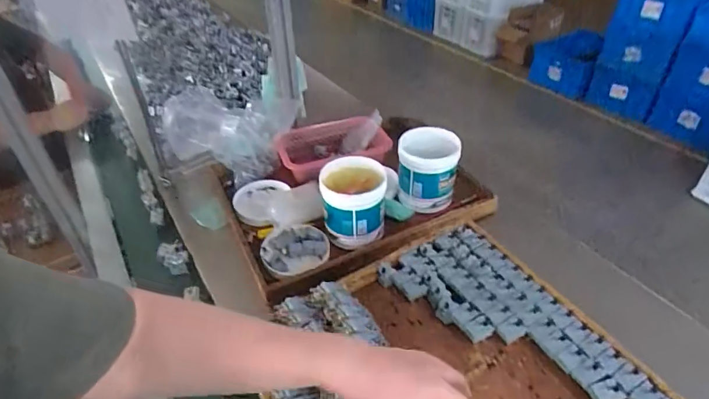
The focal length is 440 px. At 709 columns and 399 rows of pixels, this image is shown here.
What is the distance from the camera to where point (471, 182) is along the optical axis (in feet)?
3.04

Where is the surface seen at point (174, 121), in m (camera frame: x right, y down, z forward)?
(-0.510, -0.220, 1.260)

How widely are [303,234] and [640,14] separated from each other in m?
1.97

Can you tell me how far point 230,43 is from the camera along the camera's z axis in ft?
5.04

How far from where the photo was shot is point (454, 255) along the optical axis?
674 mm

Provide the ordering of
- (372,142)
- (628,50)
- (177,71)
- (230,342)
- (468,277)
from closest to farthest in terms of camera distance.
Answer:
(230,342) < (468,277) < (372,142) < (177,71) < (628,50)

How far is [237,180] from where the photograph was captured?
3.439 feet

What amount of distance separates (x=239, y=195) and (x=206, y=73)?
0.64m

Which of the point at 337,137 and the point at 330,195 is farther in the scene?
the point at 337,137

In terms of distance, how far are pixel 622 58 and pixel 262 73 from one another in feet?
5.92

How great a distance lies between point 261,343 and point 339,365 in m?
0.07

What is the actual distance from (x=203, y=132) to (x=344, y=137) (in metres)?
0.40

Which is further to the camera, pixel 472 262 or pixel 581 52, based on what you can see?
pixel 581 52

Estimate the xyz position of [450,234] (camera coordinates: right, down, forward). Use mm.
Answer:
(151, 54, 696)

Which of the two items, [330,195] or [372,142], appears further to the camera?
[372,142]

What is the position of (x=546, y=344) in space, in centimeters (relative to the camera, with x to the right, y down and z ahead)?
(23.8, 18.0, 55.0)

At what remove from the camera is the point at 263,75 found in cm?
126.2

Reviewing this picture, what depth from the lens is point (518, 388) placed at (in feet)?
1.76

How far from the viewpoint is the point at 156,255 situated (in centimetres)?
90.8

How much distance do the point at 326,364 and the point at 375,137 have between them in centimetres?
70.8

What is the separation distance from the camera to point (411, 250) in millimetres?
683

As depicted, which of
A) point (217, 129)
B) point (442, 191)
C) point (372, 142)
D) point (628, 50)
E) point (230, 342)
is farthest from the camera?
point (628, 50)

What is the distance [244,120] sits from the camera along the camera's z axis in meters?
1.09
